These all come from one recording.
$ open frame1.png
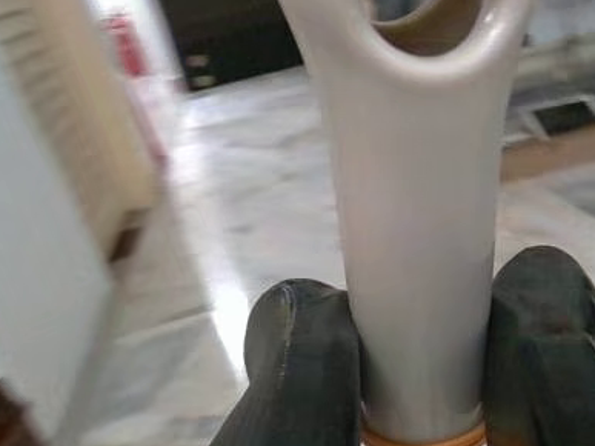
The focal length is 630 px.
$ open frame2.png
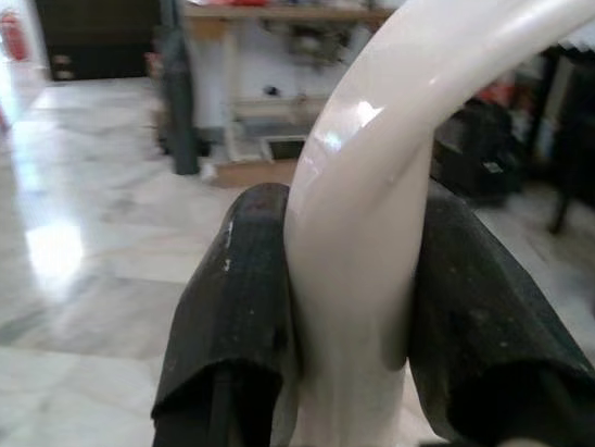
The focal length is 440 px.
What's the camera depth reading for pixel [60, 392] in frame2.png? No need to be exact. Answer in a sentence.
The camera's distance to pixel [60, 392] in frame2.png comes out to 96 cm.
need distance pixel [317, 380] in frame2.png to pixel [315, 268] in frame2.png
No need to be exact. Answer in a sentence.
Between pixel [317, 380] in frame2.png and pixel [315, 268] in frame2.png, the distance is 2 cm.
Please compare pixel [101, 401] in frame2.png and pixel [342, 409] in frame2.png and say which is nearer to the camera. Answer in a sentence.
Between pixel [101, 401] in frame2.png and pixel [342, 409] in frame2.png, the one closer to the camera is pixel [342, 409] in frame2.png.
